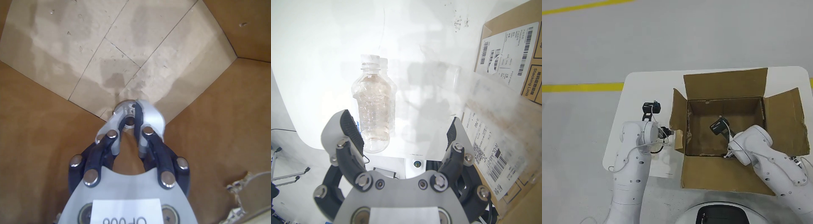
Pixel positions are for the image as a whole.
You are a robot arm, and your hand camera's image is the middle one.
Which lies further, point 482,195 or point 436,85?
point 436,85

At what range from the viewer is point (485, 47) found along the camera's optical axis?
0.501 feet

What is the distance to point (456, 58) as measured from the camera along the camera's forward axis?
179 millimetres

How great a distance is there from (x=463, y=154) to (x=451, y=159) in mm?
13

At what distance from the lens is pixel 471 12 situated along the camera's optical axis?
14.7 cm

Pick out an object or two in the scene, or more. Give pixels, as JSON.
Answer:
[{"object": "clear bottle", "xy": [373, 102]}]

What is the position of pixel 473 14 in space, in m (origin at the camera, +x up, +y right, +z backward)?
(0.162, 0.115, -0.148)

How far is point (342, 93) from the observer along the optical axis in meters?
0.223

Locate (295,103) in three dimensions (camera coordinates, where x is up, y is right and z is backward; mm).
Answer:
(24, -276, -241)

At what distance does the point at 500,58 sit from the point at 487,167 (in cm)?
15.0

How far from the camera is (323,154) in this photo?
3.799 feet

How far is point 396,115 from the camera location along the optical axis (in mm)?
237

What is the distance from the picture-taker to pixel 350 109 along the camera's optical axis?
9.43 inches

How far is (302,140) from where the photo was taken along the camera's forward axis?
0.966 feet

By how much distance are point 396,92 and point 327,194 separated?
0.184m

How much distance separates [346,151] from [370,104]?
0.340 feet

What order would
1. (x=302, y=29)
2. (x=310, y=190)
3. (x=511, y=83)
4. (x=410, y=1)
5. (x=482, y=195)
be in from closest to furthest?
1. (x=482, y=195)
2. (x=511, y=83)
3. (x=410, y=1)
4. (x=302, y=29)
5. (x=310, y=190)

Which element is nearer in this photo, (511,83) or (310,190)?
(511,83)
